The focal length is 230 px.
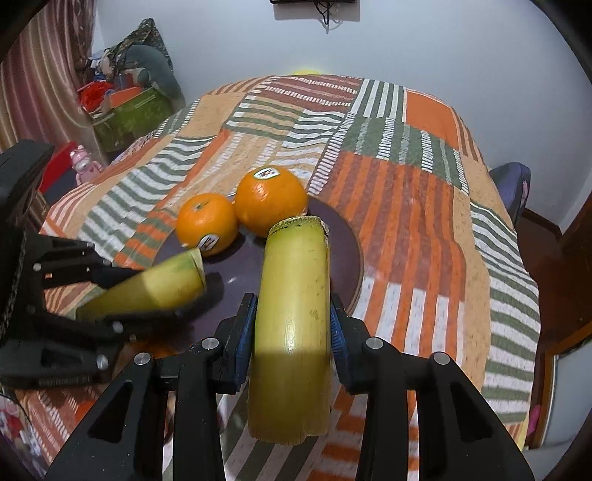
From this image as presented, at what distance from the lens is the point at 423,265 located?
0.583 feet

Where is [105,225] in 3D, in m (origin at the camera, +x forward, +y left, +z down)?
(0.264, 0.279, -0.031)

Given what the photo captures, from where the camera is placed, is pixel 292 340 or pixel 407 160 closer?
pixel 292 340

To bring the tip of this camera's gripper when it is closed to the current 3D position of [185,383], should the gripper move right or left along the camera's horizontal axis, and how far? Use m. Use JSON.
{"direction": "left", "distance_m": 0.033}

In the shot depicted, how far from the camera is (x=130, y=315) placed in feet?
0.367

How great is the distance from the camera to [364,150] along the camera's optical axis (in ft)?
0.941

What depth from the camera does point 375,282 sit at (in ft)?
0.588

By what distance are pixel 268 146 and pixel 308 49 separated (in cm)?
96.3

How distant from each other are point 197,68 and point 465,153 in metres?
1.479

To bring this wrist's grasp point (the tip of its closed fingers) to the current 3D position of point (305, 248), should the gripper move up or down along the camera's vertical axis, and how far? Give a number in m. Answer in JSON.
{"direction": "up", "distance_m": 0.035}

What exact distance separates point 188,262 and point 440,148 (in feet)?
1.255

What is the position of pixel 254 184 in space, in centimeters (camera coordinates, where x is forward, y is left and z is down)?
(18.9, 3.0, -5.2)

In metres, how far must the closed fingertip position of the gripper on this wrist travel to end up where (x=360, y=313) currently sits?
0.063

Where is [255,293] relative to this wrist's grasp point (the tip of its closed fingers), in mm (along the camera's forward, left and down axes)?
(55, 29, 3)

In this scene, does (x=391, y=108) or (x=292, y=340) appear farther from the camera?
(x=391, y=108)

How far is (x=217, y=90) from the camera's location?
40.7cm

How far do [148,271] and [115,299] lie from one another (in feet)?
0.110

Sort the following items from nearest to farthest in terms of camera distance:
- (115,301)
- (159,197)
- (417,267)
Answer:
1. (115,301)
2. (417,267)
3. (159,197)

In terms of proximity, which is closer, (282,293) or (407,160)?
(282,293)

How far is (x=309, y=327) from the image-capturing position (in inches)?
3.46

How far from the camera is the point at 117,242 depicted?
248mm

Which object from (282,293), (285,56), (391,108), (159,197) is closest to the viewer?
(282,293)

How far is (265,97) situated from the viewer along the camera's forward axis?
14.56 inches

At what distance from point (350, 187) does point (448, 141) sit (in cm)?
24.6

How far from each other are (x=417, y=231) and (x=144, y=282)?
0.240 m

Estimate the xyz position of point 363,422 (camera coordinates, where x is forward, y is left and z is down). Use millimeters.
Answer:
(112, -49, 117)

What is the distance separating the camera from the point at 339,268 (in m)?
0.177
